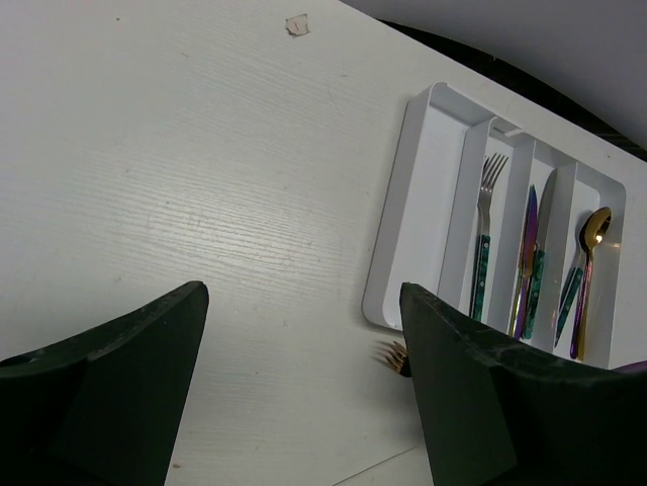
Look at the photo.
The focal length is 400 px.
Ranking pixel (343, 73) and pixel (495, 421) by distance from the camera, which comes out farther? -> Pixel (343, 73)
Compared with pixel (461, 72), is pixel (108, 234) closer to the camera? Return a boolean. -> True
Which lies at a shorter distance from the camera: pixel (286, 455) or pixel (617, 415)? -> Pixel (617, 415)
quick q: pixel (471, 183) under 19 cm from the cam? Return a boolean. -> False
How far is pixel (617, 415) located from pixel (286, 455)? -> 38.3 cm
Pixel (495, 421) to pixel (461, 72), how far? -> 51.2 cm
